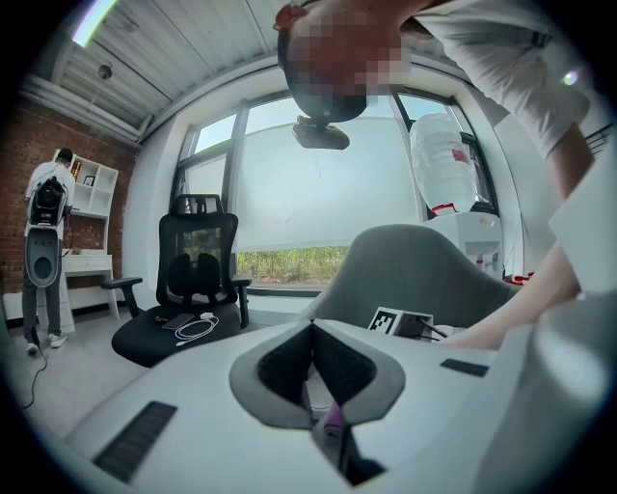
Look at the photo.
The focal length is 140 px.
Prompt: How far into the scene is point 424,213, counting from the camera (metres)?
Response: 0.961 m

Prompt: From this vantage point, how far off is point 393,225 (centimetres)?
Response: 36.1 cm

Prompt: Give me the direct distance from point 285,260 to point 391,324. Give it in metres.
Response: 1.075 m

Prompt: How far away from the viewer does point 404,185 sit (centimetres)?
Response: 102.8 cm

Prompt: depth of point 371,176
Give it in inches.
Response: 42.3 in

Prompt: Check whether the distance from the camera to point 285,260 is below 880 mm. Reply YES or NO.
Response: NO

